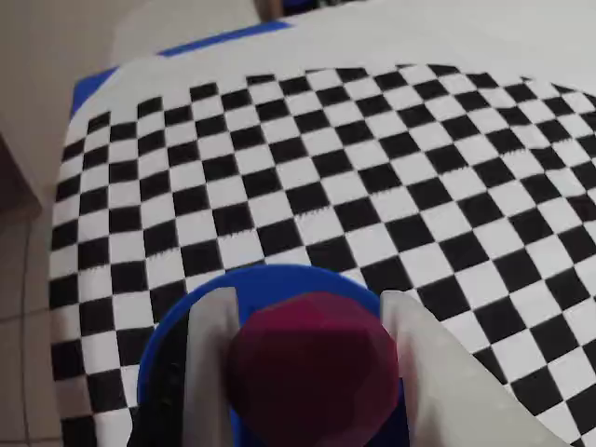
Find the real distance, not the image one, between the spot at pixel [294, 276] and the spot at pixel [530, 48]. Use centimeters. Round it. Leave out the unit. 28
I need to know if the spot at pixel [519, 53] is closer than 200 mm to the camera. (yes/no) No
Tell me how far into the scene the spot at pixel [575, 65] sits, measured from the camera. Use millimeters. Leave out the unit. 341
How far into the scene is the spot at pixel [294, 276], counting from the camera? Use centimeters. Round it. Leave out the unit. 20
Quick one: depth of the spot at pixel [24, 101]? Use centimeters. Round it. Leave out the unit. 106
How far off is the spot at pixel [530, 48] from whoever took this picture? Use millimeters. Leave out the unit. 354
